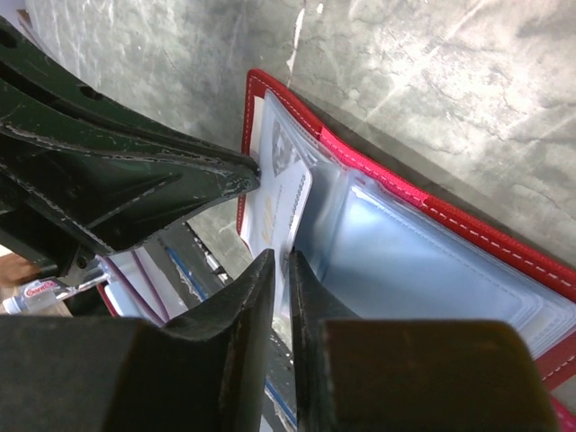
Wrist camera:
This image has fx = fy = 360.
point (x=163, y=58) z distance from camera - 22 cm.
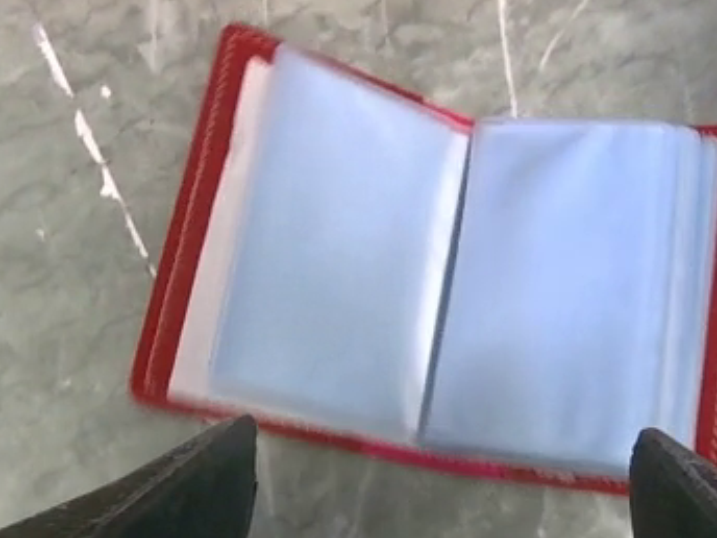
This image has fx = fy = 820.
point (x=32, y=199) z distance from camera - 20 cm.
